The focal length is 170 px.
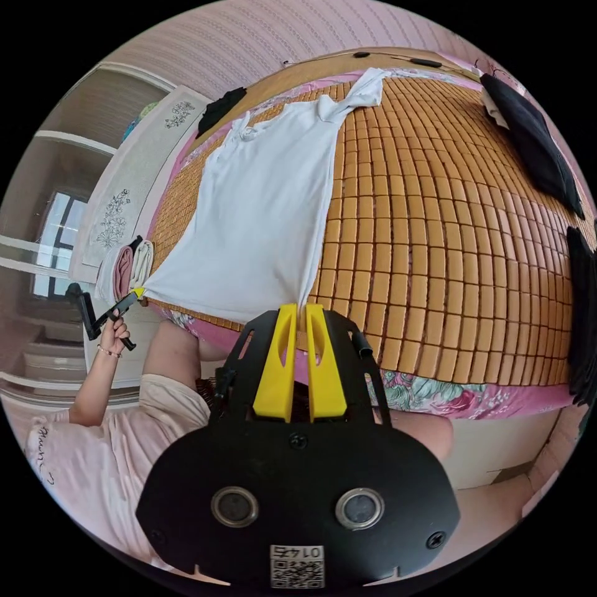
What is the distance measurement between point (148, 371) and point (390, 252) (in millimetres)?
597

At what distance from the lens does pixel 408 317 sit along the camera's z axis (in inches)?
7.09

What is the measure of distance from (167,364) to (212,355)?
174 millimetres

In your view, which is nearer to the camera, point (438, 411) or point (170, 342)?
point (438, 411)

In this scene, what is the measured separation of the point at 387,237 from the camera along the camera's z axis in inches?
7.84

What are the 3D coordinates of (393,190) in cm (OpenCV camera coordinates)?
(13.3, -16.3, 19.7)

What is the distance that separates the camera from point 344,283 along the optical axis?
0.221 metres

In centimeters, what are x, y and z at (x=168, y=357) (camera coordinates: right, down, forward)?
(-37.4, 14.9, 39.9)

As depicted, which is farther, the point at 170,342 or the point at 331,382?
the point at 170,342

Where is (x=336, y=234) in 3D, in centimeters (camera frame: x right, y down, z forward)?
(5.1, -9.9, 23.2)

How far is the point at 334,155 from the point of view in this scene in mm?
233

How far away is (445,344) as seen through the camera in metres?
0.155

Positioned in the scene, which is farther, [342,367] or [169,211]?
[169,211]

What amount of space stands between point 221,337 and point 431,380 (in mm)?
368

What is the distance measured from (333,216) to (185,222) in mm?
545

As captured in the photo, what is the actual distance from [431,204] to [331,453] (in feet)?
0.908

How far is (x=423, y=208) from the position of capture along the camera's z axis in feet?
0.580

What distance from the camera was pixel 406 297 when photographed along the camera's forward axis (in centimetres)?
18.3

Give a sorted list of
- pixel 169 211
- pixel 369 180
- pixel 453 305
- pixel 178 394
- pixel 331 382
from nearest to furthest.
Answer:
1. pixel 331 382
2. pixel 453 305
3. pixel 369 180
4. pixel 178 394
5. pixel 169 211

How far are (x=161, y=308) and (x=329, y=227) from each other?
0.656 m

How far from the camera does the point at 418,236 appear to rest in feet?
0.590

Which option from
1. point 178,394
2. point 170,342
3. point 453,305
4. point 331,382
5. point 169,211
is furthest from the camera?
point 169,211

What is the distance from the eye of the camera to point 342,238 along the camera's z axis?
227 millimetres
